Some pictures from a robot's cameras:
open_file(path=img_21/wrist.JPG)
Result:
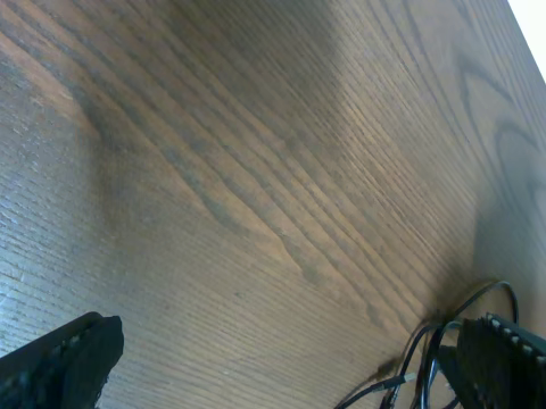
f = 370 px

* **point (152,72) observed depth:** 208 millimetres
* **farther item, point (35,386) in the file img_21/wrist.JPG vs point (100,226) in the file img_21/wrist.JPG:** point (100,226) in the file img_21/wrist.JPG
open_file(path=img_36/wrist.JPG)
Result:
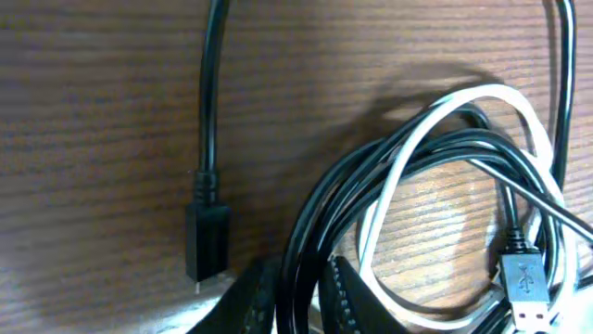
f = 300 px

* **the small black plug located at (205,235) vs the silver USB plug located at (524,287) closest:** the small black plug
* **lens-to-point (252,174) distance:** 90 millimetres
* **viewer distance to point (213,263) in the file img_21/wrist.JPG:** 240 millimetres
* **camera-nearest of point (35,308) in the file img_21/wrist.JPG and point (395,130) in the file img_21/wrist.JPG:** point (35,308) in the file img_21/wrist.JPG
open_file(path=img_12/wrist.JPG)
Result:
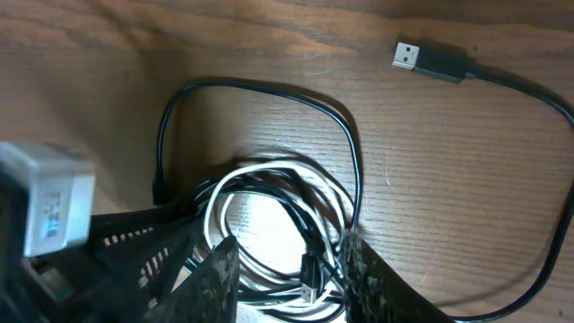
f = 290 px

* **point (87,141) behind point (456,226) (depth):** 44 millimetres
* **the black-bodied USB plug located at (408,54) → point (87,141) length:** 246 millimetres
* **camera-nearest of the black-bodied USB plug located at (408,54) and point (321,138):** the black-bodied USB plug located at (408,54)
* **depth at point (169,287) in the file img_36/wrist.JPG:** 88 millimetres
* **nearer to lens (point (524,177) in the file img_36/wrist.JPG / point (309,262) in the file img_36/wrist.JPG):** point (309,262) in the file img_36/wrist.JPG
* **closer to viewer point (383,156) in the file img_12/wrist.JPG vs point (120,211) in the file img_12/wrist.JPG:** point (383,156) in the file img_12/wrist.JPG
